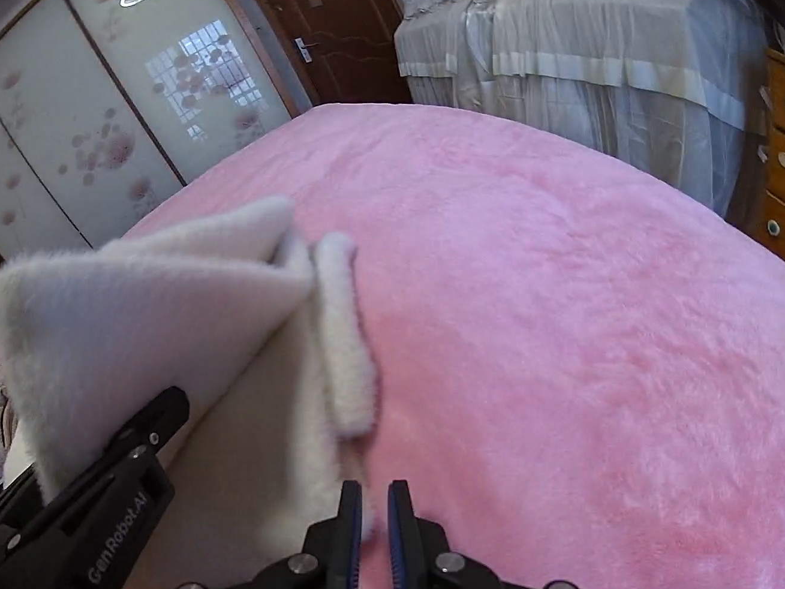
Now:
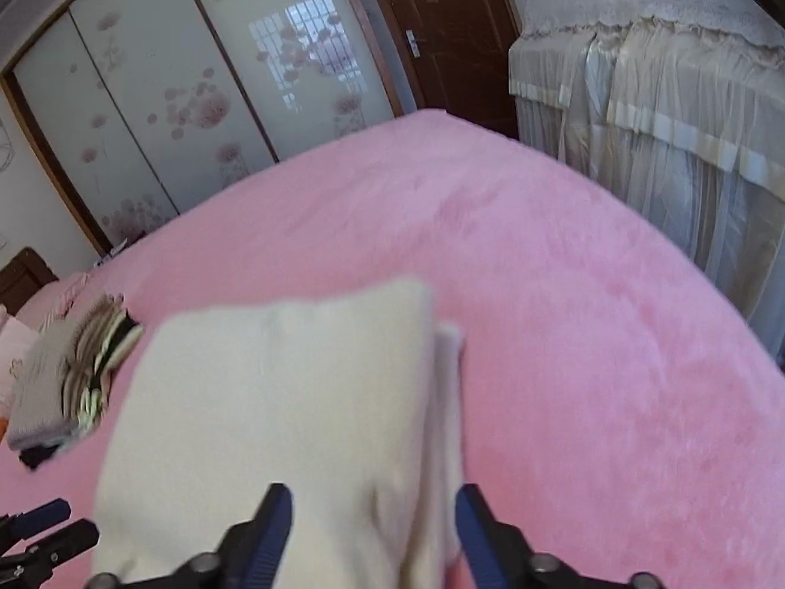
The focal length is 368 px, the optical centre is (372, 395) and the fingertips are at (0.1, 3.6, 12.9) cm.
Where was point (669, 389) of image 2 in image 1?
[578, 227]
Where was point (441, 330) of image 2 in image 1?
[328, 239]
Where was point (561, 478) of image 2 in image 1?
[474, 314]
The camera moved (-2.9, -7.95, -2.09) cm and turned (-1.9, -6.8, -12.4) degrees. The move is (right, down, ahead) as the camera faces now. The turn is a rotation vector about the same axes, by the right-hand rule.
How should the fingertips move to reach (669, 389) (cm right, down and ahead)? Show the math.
Match in image 1: (578, 227)
Lens distortion: too large to triangulate
Depth by eye ~ 19.4 cm
Right of the camera ~ 20.7 cm
Down from the camera ~ -0.4 cm
Offset = (right, down, depth) - fingertips = (20.7, -0.4, 19.4) - (0.1, 3.6, 12.9) = (20.6, -4.0, 6.5) cm
Would closing now pinch that exact spot? no
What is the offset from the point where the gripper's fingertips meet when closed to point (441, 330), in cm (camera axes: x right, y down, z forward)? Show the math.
Match in image 1: (328, 239)
Lens distortion: too large to triangulate
Depth by eye ~ 28.6 cm
Right of the camera = (x - centre x) * depth / focal length = (441 - 372) * 28.6 / 368 = 5.4 cm
Down from the camera = (y - centre y) * depth / focal length = (330 - 395) * 28.6 / 368 = -5.1 cm
Offset = (right, down, depth) - fingertips = (5.4, -5.1, 28.6) - (0.1, 3.6, 12.9) = (5.3, -8.7, 15.7) cm
Would closing now pinch that exact spot? no
